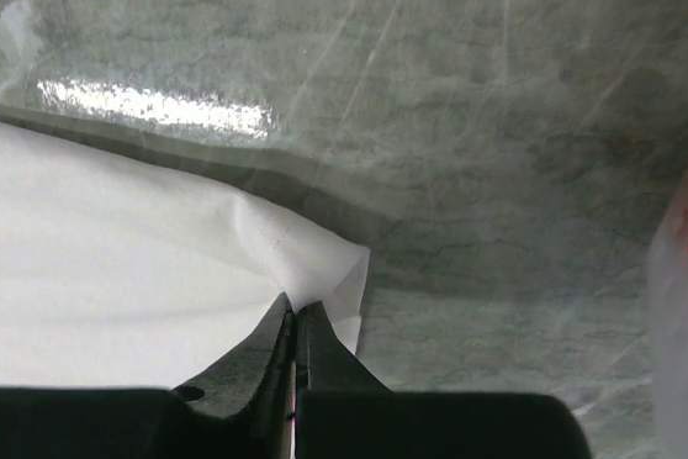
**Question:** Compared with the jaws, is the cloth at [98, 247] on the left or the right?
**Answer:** left

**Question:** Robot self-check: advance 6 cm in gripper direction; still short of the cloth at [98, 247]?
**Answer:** no

